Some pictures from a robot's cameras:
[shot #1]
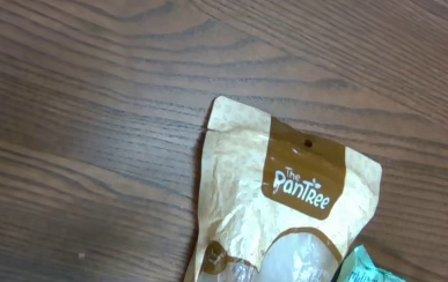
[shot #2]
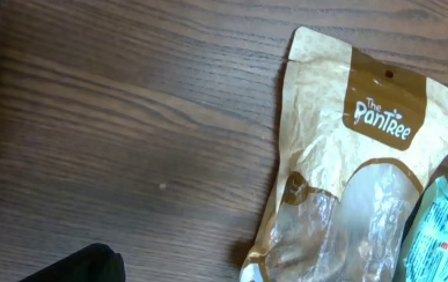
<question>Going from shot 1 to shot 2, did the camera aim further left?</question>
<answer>Yes</answer>
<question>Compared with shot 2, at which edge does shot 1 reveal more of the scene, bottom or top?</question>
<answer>Top</answer>
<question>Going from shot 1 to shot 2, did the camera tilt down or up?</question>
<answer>Down</answer>
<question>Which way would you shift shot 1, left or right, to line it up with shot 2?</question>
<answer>Right</answer>
